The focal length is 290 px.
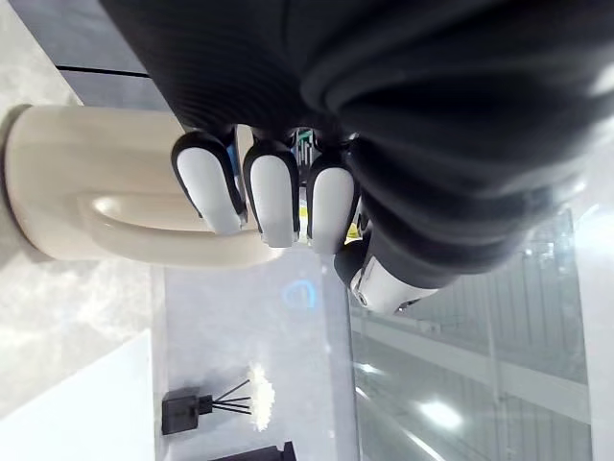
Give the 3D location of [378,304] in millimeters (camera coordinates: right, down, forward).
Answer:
(24, 23, 108)

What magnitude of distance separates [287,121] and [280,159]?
12 millimetres

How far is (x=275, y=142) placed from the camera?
88 mm

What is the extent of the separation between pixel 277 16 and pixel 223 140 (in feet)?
0.144

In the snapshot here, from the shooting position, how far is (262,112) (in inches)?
3.02

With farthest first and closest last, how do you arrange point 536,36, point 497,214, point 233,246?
point 233,246 → point 497,214 → point 536,36

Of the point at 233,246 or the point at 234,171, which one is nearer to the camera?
the point at 234,171

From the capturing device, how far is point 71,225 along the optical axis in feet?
0.511

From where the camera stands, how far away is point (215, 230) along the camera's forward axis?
115 mm

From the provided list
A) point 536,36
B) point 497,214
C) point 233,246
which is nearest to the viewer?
point 536,36

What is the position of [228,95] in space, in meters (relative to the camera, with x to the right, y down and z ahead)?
(-0.021, -0.036, 0.071)

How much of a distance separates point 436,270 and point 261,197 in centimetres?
5.9

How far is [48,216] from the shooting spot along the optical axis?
151 mm

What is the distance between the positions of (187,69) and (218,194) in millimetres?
41

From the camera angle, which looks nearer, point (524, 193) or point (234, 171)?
point (524, 193)

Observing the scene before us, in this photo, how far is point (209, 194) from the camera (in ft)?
0.324

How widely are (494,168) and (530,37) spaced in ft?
0.071

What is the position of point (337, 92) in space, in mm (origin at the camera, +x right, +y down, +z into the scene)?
(5, -31, 60)

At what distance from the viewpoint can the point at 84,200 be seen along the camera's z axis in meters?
0.150

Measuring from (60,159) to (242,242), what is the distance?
10.3cm

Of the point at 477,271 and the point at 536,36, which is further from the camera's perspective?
the point at 477,271

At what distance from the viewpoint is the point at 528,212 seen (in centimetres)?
6.3

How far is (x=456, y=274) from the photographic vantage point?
0.256 feet
